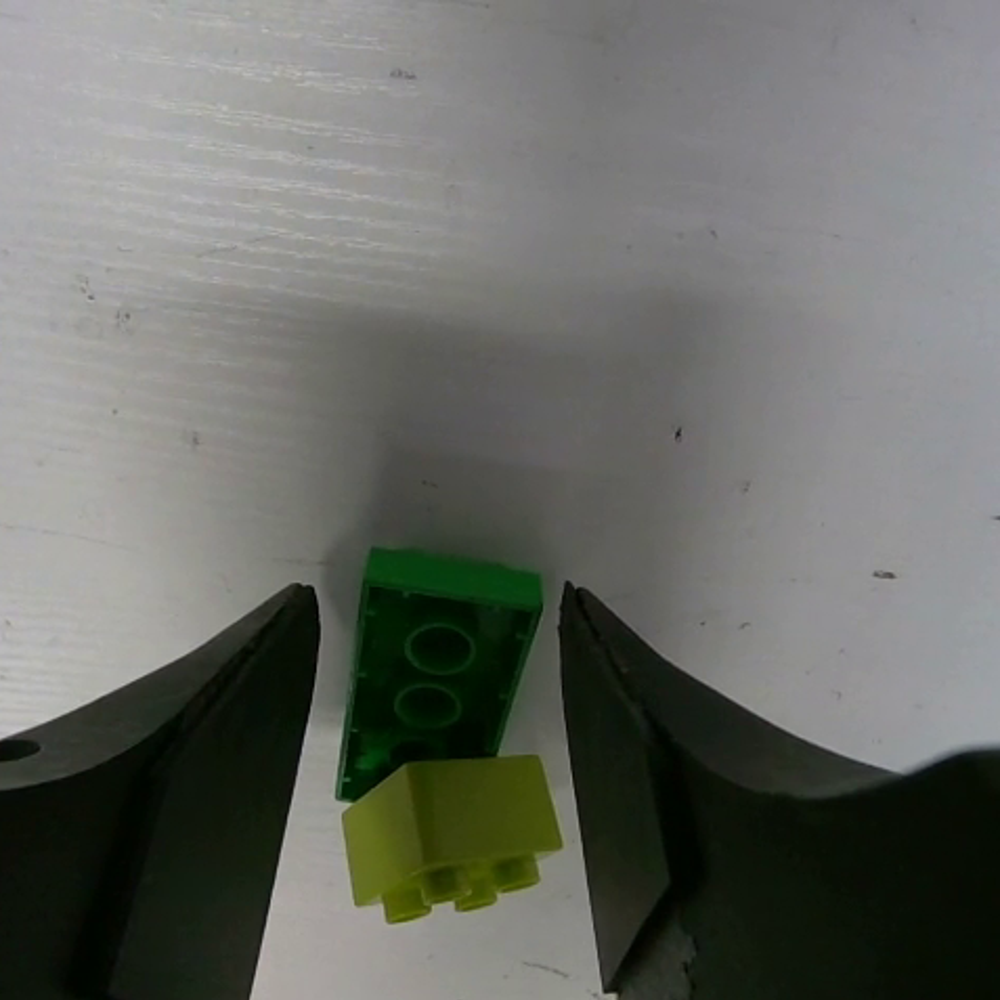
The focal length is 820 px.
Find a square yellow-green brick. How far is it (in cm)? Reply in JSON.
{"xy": [460, 829], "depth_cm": 15.2}
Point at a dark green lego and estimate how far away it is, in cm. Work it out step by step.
Position in the image: (445, 629)
Opposite edges: (353, 672), (513, 693)
Apparent span = sqrt((513 - 353)^2 + (693 - 672)^2) = 161 px
Physical span ≈ 3.1 cm
Depth = focal length * physical span / apparent span = 820 * 3.1 / 161 = 15.8 cm
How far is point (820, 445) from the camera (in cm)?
13.7
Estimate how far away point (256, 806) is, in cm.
10.8
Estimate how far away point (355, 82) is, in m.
0.11
